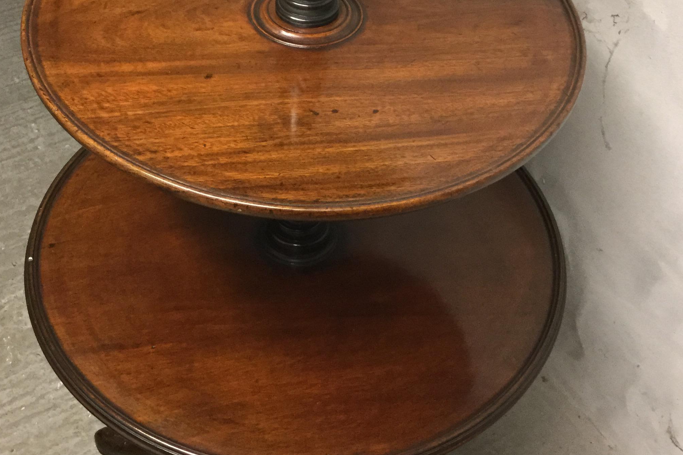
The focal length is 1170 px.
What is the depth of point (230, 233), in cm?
140.0
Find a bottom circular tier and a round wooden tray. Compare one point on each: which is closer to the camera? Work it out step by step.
Bottom circular tier: pixel (286, 328), depth ≈ 128.5 cm
Round wooden tray: pixel (301, 108), depth ≈ 108.9 cm
Compare the depths: 108.9 < 128.5
Answer: round wooden tray
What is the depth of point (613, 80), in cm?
138.7
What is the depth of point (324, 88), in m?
1.112
